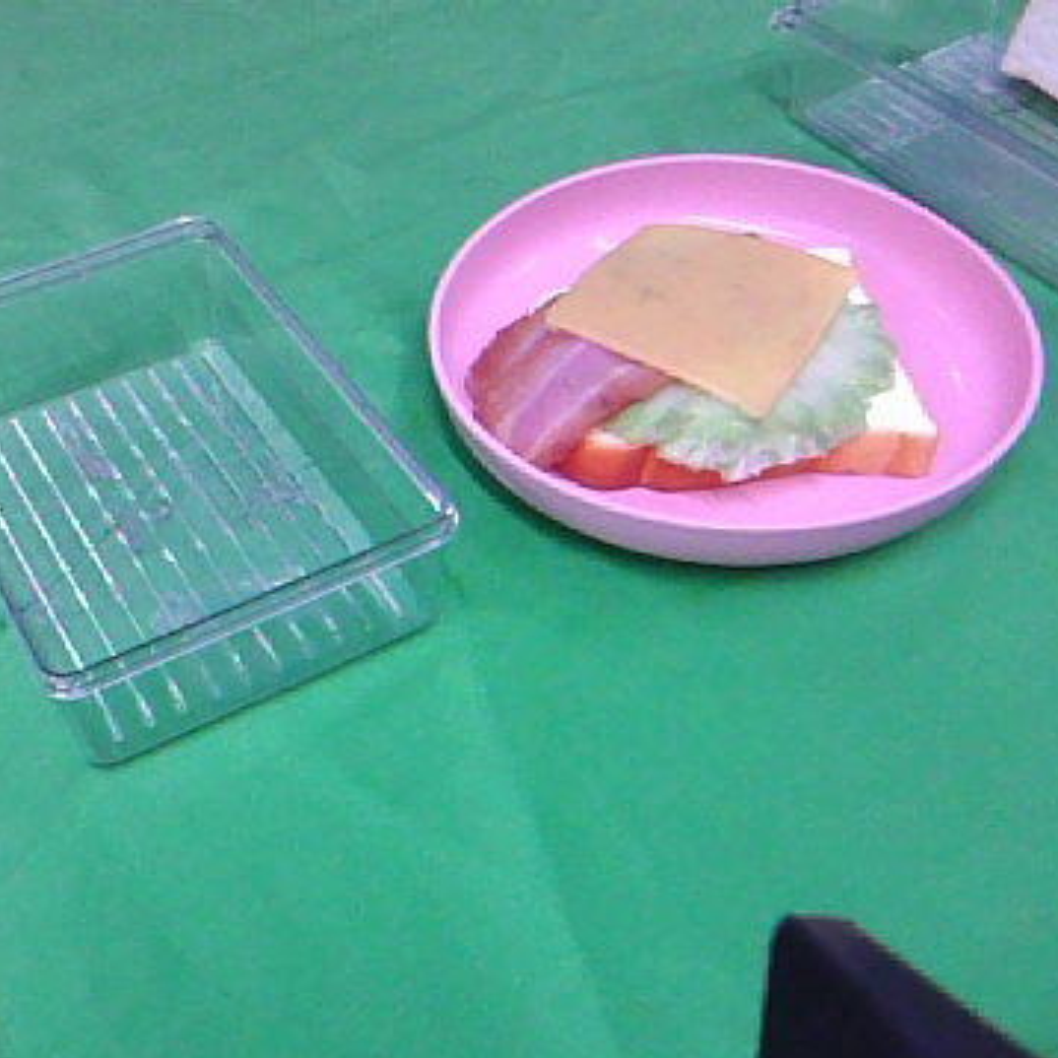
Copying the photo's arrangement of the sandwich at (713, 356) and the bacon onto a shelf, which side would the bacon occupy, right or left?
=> left
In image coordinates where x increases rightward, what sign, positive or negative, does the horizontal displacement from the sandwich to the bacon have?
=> negative
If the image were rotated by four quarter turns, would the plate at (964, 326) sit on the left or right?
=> right
